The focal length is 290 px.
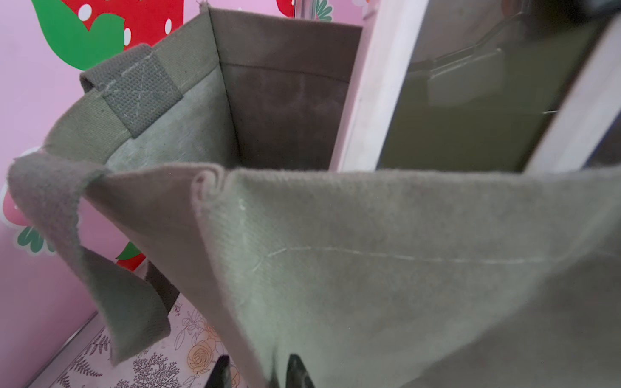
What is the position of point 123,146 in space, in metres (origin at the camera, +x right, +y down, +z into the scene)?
(-0.092, -0.022, 0.128)

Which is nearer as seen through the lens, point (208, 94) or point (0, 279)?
point (208, 94)

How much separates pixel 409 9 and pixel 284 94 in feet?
0.334

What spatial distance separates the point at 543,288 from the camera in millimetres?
87

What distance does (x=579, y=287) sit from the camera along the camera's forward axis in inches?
3.37

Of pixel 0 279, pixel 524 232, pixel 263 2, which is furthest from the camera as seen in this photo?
pixel 263 2

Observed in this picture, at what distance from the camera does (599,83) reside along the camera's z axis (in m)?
0.105

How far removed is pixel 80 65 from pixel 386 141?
27.4cm

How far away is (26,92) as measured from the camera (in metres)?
0.195

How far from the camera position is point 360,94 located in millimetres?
106

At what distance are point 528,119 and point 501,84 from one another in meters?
0.016

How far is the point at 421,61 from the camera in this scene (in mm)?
104

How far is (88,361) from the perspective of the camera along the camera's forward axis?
0.264m

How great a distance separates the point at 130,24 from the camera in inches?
10.32

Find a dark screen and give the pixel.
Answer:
(483, 84)

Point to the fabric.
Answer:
[394, 292]

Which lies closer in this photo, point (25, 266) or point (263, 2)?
point (25, 266)

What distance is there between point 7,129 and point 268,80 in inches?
8.23

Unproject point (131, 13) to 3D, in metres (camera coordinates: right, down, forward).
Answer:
(-0.177, -0.167, 0.260)
